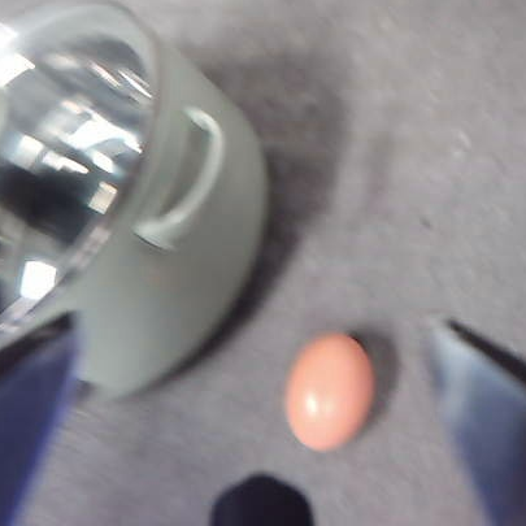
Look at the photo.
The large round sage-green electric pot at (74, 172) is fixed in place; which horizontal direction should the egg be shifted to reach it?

left

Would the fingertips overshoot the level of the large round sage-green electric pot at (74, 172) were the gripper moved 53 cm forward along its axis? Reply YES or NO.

YES

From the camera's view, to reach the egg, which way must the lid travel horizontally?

right

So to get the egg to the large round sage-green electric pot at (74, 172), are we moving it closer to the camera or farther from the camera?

farther

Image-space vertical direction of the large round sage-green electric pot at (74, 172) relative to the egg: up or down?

up

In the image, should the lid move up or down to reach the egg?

down

